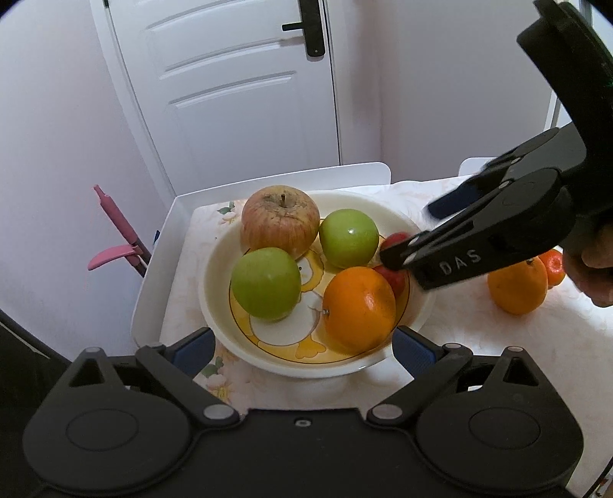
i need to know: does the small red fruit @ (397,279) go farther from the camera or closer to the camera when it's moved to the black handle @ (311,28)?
farther
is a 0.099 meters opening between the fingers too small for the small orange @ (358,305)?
no
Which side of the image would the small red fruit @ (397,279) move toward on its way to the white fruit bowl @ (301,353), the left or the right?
left
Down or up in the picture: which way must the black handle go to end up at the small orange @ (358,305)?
down
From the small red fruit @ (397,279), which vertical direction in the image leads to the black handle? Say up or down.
up
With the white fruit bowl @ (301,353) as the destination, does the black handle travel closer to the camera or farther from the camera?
closer
